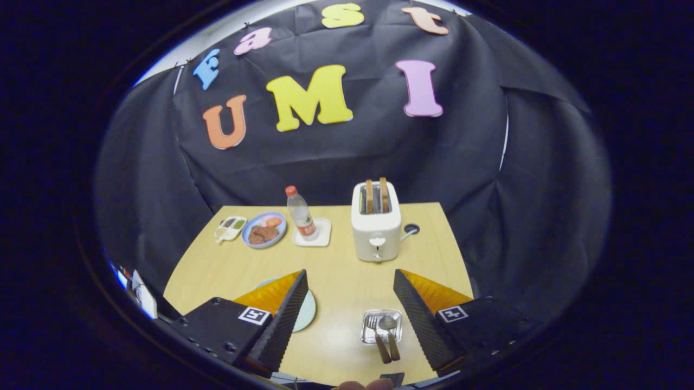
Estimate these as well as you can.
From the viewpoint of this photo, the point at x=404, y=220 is 0.623 meters away.
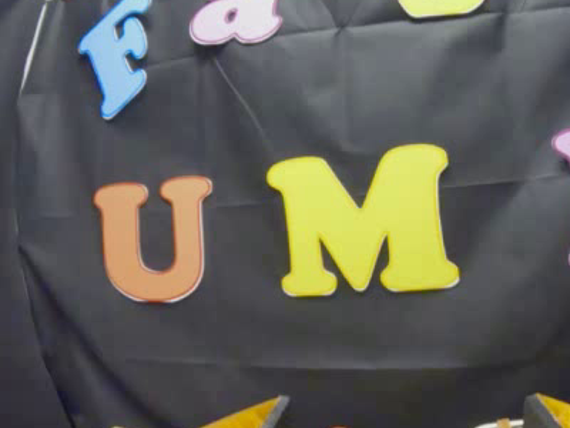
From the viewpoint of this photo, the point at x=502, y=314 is 0.743 meters away.
